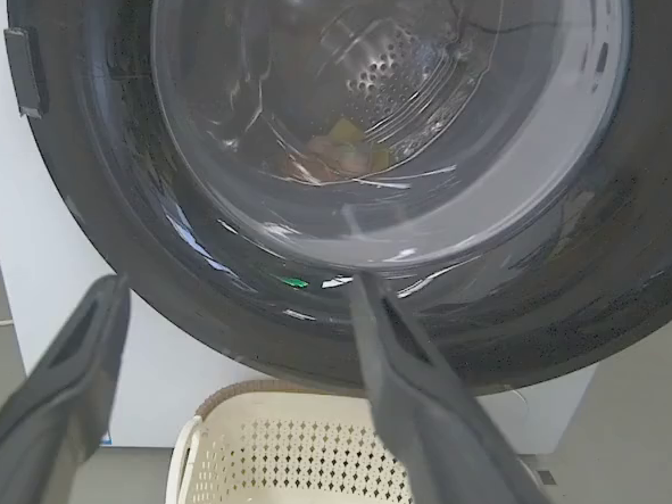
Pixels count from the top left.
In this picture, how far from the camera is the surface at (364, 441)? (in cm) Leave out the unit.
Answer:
61.7
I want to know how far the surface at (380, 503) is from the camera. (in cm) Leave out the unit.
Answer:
64.3
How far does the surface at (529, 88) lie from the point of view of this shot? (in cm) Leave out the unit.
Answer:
46.8
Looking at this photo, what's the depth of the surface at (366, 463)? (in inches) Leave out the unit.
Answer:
24.8
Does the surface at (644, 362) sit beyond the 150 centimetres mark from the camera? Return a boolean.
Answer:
False
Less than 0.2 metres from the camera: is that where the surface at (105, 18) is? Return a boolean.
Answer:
False
